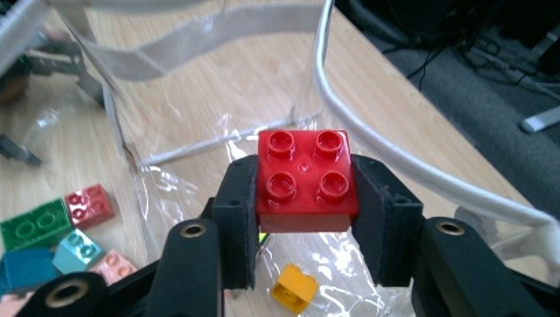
The distance between the lens and point <361, 174> is 3.5 inches.
The distance between the lens and point <331, 282> is 11.1 inches.
The distance between the lens and the red four-stud brick at <304, 179> is 3.8 inches.
The distance between the lens and the orange brick at <295, 286> is 9.6 inches.
The distance between the lens and point <507, 92> is 60.1 inches.
The distance between the lens and point <353, 72> is 17.7 inches.
